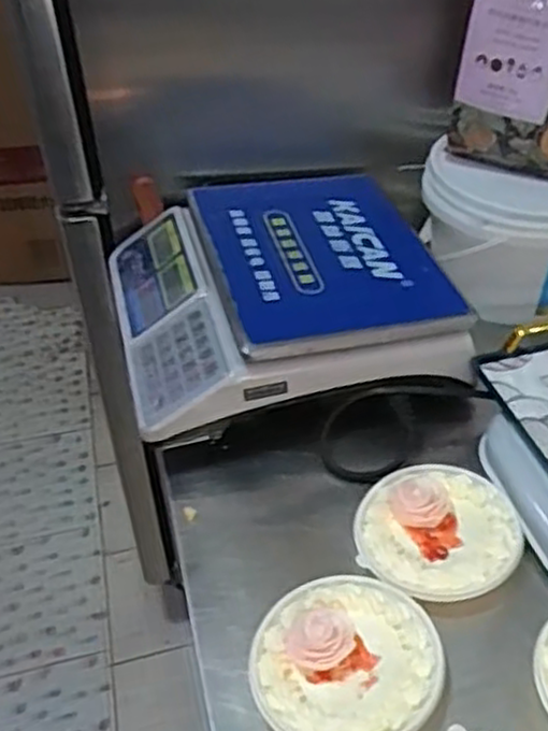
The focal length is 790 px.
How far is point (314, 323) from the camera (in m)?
0.80
